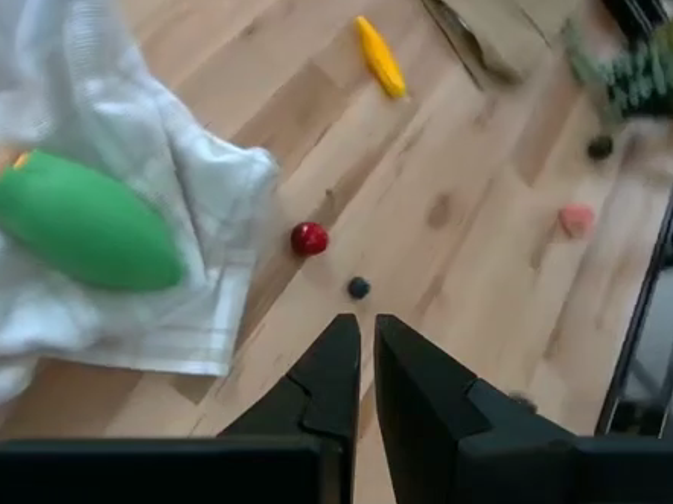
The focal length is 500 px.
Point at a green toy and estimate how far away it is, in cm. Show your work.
Pixel: (67, 210)
Edges: (64, 271), (118, 181)
Span in pixels = √((118 − 64)² + (271 − 181)²) = 105 px
Real span ≈ 4.8 cm
Depth = focal length × real span ÷ span in pixels = 500 × 4.8 ÷ 105 = 22.9 cm
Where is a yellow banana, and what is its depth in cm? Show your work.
Pixel: (381, 61)
Edges: (359, 17), (399, 96)
Span in pixels = √((399 − 359)² + (96 − 17)²) = 89 px
Real span ≈ 6.5 cm
Depth = focal length × real span ÷ span in pixels = 500 × 6.5 ÷ 89 = 36.5 cm
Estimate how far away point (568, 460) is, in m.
0.037
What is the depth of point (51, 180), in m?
0.215
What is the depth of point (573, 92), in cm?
51.7
